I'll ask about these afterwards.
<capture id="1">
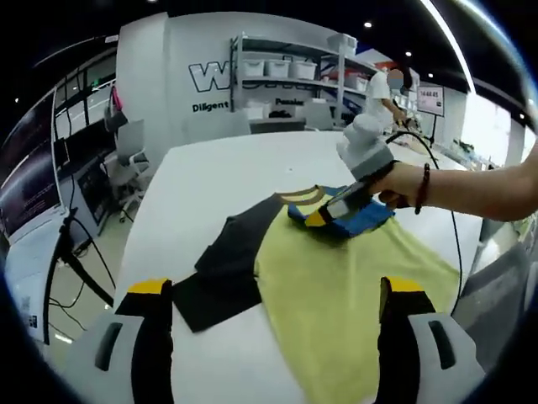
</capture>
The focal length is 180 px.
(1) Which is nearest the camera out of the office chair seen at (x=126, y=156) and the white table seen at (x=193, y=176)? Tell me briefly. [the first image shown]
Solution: Looks like the white table.
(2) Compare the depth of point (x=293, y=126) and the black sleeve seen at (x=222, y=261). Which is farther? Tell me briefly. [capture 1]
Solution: Point (x=293, y=126).
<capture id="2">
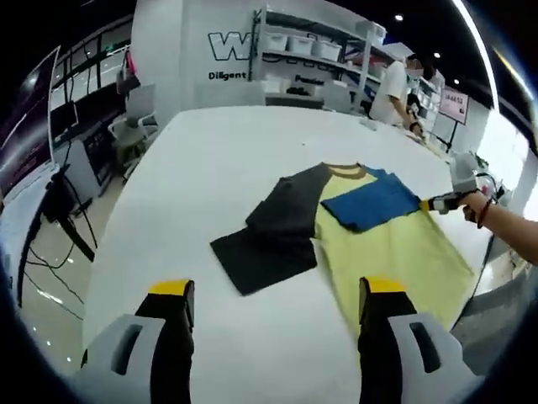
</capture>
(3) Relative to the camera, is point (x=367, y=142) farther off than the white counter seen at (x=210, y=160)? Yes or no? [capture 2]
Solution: yes
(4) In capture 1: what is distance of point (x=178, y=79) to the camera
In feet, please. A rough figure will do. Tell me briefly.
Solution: Around 6 ft.
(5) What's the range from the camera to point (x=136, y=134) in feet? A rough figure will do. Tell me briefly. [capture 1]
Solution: 5 ft or so.
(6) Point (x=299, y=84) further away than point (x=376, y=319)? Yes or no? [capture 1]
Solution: yes
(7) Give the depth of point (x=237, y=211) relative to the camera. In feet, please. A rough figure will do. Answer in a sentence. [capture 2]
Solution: It's roughly 1 ft from the lens.
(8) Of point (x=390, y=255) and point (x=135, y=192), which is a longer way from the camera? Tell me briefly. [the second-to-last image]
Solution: Probably point (x=135, y=192).
